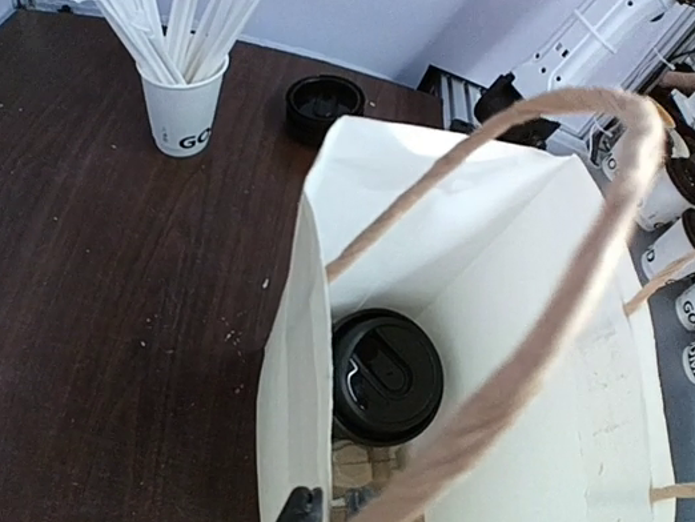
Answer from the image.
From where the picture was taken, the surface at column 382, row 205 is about 0.195 m away.
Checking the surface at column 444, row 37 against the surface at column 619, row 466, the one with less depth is the surface at column 619, row 466.
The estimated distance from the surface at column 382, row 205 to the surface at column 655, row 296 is 0.593 m.
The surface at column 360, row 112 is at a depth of 0.488 m.
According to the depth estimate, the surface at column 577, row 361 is 0.216 m from the camera.
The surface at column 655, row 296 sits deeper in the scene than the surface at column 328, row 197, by 0.387 m.
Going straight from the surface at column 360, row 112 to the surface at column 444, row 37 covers 0.246 m.
